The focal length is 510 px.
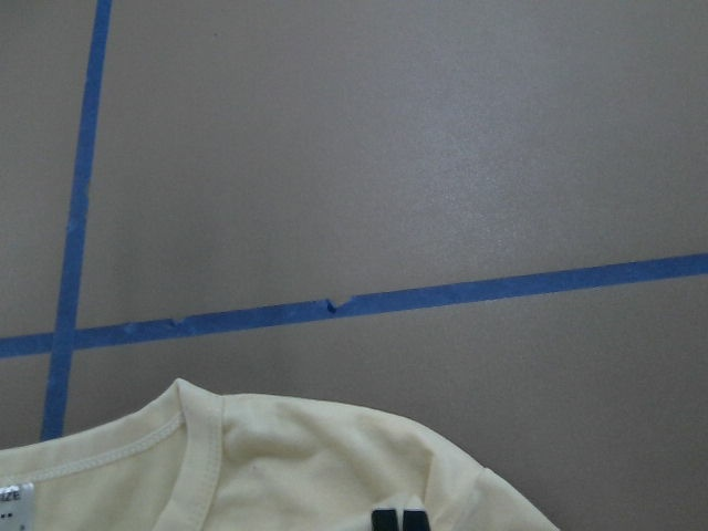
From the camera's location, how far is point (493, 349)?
22.8 cm

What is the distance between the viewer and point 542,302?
0.235 m

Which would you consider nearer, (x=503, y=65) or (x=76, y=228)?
(x=76, y=228)

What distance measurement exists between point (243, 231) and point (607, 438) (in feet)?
0.621

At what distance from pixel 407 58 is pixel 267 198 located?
119 mm

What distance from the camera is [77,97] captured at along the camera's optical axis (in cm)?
30.1

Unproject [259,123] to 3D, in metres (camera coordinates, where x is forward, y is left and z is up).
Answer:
(0.286, 0.054, 0.078)

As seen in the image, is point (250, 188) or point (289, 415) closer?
point (289, 415)

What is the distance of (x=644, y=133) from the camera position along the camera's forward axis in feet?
0.876

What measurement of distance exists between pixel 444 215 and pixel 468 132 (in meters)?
0.053

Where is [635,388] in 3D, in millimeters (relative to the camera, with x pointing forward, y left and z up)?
(217, -119, -53)

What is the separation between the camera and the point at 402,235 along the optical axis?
25.3 centimetres

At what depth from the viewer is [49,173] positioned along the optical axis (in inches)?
11.04

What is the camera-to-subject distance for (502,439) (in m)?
0.213

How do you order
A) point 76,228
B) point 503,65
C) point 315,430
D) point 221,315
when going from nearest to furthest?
point 315,430 → point 221,315 → point 76,228 → point 503,65

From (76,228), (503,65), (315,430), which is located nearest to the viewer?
(315,430)

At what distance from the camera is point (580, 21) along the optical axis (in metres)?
0.301

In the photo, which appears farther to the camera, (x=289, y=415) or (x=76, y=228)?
(x=76, y=228)

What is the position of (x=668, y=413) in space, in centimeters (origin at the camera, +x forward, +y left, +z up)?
(21.3, -13.1, -6.2)

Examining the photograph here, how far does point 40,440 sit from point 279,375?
0.353ft

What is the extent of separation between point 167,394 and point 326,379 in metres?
0.070

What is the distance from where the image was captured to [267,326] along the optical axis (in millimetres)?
238

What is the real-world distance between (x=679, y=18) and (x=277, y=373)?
0.304 m
